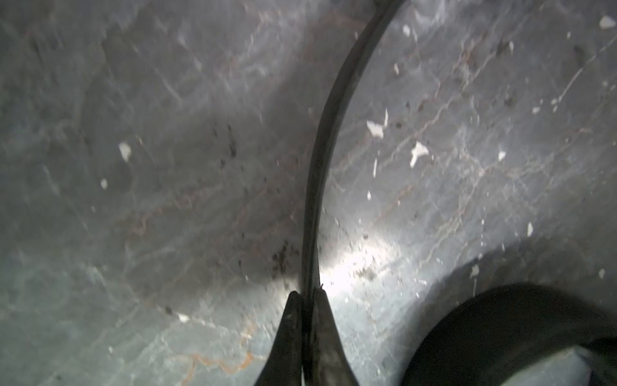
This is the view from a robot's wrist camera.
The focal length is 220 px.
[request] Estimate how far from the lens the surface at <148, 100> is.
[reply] 89 mm.
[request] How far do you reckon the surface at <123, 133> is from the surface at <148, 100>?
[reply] 17 mm.
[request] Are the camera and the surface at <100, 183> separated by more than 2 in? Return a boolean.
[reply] True
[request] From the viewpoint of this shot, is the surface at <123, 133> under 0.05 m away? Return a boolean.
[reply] False
